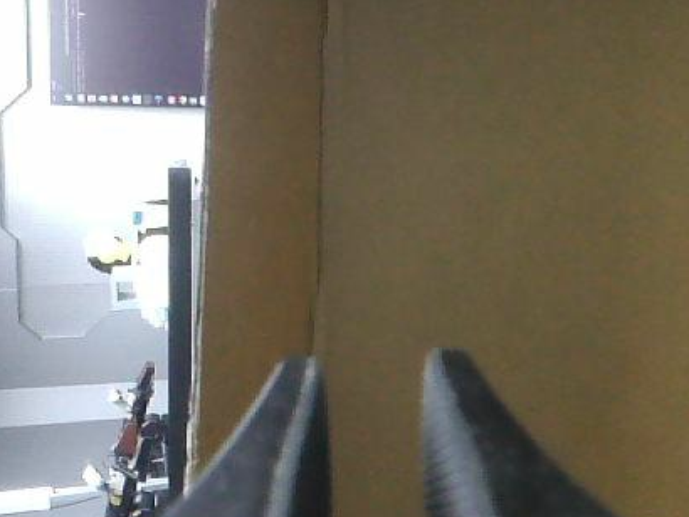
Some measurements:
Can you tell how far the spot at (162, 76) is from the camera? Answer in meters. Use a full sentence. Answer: The z-distance from the camera to the spot at (162, 76) is 5.341 meters.
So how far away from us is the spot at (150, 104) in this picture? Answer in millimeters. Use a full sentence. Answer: The spot at (150, 104) appears at a camera distance of 5369 millimeters.
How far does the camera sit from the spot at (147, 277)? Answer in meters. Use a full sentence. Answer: From the viewpoint of this photo, the spot at (147, 277) is 2.451 meters away.
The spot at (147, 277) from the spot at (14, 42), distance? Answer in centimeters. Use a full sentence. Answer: From the spot at (147, 277) to the spot at (14, 42) it is 319.2 centimeters.
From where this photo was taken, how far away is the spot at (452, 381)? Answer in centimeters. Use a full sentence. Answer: Along the camera's viewing axis, the spot at (452, 381) is 10.6 centimeters out.
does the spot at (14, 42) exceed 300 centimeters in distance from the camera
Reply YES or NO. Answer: YES
